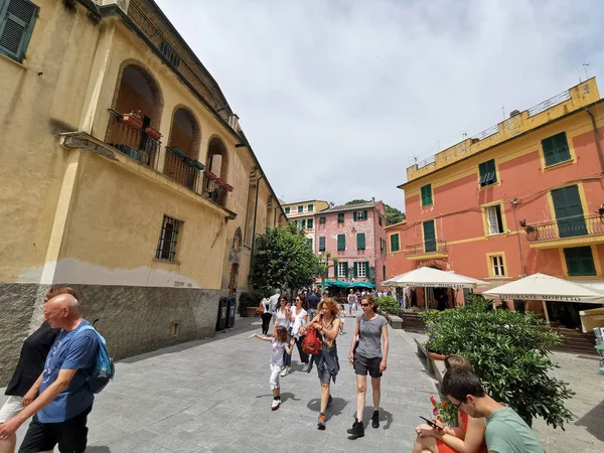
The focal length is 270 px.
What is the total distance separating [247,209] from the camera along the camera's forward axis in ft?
58.1

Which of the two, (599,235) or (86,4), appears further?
(599,235)

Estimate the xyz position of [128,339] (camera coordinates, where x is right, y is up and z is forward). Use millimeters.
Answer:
(-4297, -2802, 6664)

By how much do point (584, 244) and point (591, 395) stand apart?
33.8ft

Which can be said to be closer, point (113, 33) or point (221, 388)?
point (221, 388)

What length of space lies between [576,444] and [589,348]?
773cm

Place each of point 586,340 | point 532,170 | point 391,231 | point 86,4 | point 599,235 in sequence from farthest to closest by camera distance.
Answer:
point 391,231 > point 532,170 > point 599,235 > point 586,340 > point 86,4

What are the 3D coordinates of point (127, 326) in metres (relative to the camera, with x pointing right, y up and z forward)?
(-4.32, -2.48, 6.66)

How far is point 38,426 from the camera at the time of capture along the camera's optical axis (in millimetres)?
2176

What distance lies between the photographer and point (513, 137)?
15414 mm

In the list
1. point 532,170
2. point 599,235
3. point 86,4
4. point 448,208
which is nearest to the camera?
point 86,4

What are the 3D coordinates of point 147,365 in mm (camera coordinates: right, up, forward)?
(-3539, -3193, 6168)

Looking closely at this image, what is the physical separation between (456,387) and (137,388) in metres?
5.29

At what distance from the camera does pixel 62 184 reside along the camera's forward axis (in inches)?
225

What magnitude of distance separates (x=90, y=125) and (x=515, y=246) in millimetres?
18918

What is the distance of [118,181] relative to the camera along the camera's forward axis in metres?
6.61

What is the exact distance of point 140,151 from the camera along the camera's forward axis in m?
7.55

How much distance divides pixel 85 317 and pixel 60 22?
6427 millimetres

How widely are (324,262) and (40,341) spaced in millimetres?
34612

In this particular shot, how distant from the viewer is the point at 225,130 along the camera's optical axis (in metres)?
11.2

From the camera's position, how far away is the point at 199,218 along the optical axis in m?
9.64

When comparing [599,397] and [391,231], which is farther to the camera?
[391,231]

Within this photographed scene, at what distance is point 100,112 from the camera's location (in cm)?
634
